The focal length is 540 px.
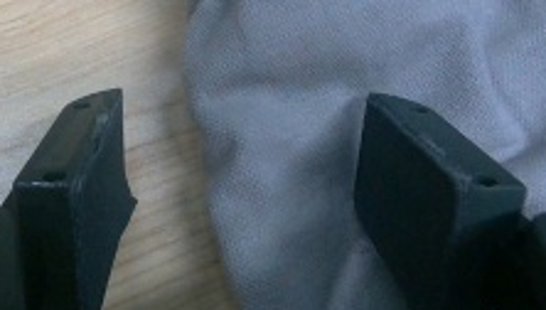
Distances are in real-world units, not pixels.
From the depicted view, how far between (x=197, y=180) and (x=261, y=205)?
15 millimetres

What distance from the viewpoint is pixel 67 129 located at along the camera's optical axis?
8.0 cm

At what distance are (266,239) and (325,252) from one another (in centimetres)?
1.0

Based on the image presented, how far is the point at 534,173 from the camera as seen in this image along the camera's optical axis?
4.35 inches

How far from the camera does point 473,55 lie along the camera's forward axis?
122mm

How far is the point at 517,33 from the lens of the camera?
5.20 inches

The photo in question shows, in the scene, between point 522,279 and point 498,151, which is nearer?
point 522,279

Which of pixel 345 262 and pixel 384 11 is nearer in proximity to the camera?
pixel 345 262

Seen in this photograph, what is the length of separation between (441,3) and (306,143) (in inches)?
2.11

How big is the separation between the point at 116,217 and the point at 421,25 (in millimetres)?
79

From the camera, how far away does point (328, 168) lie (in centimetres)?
10.2

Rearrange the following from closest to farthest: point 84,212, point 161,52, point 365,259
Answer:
1. point 84,212
2. point 365,259
3. point 161,52

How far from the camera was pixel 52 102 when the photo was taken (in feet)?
0.360

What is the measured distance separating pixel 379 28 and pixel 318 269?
5.5cm

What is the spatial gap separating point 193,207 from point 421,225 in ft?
0.141

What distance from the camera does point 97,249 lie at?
0.076 metres

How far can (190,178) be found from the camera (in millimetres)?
104

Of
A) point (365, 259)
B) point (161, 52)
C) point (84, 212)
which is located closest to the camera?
point (84, 212)

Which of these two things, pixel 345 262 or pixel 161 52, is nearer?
pixel 345 262

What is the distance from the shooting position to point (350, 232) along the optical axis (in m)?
0.098

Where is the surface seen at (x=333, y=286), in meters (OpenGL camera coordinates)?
(0.010, -0.022, -0.094)

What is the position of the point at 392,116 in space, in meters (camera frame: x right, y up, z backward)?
(0.019, 0.006, -0.089)

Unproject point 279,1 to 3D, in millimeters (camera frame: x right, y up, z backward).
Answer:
(1, 33, -114)
